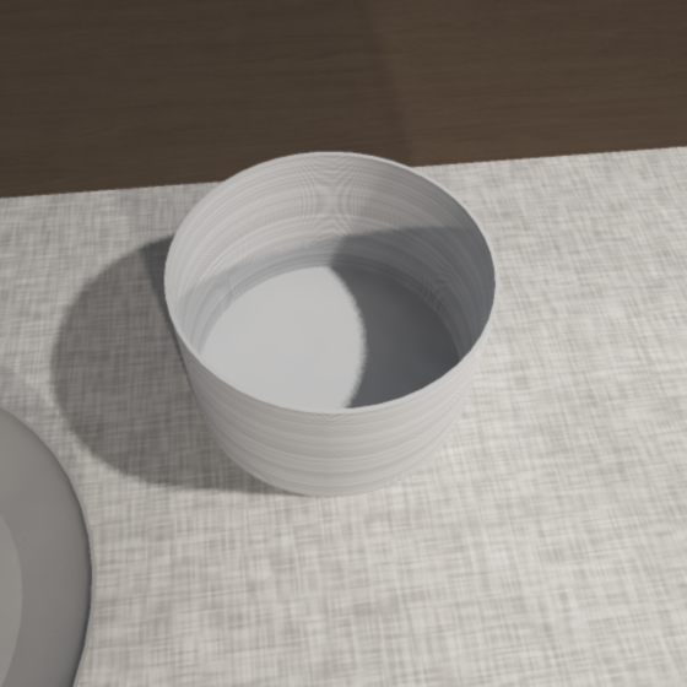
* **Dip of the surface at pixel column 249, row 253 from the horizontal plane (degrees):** 89
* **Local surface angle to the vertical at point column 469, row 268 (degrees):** 0
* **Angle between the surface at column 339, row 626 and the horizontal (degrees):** 0
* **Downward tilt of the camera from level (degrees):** 56
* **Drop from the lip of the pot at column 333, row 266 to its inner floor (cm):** 7.6
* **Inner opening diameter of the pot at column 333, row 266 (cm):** 12.8
